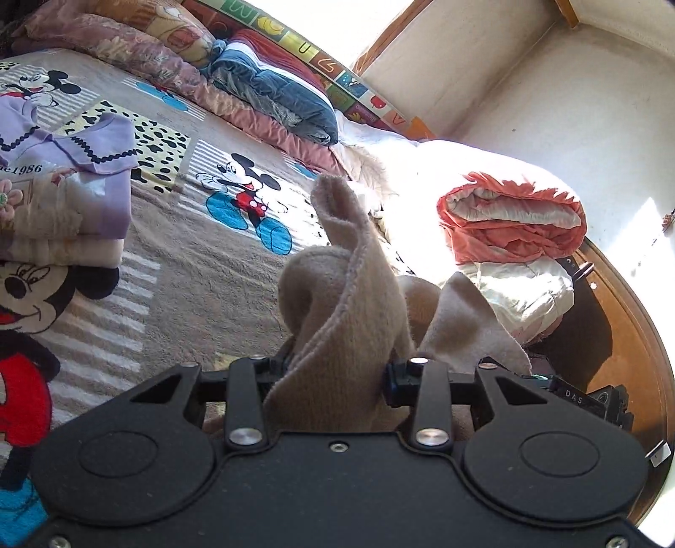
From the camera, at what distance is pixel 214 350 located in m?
0.309

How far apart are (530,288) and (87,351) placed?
94.8cm

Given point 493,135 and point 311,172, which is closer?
point 311,172

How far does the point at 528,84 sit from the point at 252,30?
1.542m

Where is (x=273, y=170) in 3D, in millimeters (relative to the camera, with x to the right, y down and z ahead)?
(-180, -279, 822)

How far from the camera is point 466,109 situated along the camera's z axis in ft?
5.414

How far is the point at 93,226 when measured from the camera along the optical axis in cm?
22.0

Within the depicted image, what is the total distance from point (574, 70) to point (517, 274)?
1.468 meters

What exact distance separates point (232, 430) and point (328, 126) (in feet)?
3.849

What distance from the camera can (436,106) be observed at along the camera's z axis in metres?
1.596

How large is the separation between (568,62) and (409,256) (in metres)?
1.654

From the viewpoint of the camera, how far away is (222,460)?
0.170ft

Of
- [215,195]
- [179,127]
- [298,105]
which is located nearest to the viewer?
[215,195]

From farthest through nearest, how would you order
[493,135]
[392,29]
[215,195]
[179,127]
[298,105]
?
[493,135], [392,29], [298,105], [179,127], [215,195]

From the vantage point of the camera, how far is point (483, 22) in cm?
124.0

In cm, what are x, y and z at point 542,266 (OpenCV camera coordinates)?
(61.4, -1.5, 81.1)

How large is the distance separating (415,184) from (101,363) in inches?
43.27

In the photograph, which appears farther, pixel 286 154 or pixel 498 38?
pixel 498 38

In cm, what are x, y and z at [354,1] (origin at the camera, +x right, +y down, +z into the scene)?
(7.4, -130.6, 110.2)

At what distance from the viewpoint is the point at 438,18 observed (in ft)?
3.949

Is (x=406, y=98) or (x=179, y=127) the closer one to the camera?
(x=179, y=127)

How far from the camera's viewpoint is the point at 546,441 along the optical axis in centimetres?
5.0

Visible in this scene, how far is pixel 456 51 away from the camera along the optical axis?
1.361 m
